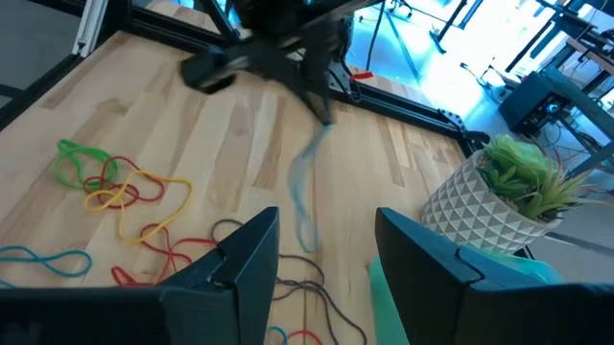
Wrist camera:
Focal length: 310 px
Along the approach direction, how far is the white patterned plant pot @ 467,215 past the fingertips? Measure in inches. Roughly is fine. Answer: 10 in.
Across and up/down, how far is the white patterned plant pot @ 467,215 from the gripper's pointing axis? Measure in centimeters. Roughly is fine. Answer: 20 cm right / 14 cm down.
